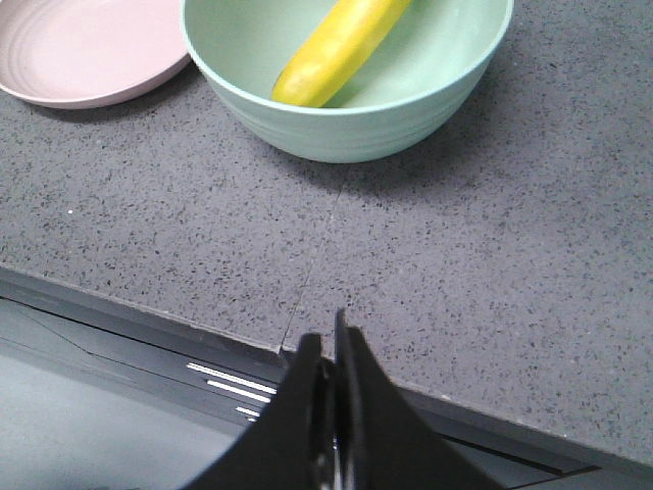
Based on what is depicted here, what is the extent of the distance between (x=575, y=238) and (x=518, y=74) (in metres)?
0.143

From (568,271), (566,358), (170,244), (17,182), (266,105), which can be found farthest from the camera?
(17,182)

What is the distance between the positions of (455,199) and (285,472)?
0.290m

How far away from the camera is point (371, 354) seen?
9.9 centimetres

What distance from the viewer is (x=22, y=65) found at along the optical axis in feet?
1.351

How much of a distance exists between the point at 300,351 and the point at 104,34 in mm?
425

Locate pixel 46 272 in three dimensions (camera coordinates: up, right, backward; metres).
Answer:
(-0.025, -0.179, -0.328)

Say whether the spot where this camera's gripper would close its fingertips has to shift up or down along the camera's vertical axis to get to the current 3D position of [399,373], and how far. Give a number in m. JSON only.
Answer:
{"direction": "down", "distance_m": 0.046}

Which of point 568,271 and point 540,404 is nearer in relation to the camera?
point 540,404

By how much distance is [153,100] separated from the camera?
1.299 feet

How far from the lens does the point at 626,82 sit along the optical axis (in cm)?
37.4

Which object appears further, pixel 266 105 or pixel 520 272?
pixel 520 272

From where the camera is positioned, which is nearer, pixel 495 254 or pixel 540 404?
pixel 540 404

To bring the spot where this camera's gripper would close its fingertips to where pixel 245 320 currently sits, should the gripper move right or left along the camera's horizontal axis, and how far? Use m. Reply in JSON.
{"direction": "left", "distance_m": 0.050}

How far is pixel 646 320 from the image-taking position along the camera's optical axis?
28.7 cm

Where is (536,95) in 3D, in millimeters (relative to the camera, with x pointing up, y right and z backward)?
(102, 157, -373)

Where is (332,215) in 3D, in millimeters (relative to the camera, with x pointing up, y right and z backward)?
(12, 6, -334)

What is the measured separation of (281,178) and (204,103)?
96 mm

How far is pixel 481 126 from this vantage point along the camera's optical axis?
1.190 feet

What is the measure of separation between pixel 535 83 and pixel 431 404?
249 millimetres

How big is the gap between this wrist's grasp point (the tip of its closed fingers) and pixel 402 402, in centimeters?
3.6

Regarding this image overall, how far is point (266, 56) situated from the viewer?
37.1 cm

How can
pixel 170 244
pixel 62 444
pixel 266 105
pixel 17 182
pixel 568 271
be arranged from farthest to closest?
pixel 62 444 → pixel 17 182 → pixel 170 244 → pixel 568 271 → pixel 266 105

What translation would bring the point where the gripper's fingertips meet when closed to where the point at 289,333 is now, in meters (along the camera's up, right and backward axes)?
(-0.027, -0.023, -0.181)

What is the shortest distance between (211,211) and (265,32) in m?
0.140

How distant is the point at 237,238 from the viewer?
1.086ft

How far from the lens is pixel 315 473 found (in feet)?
0.216
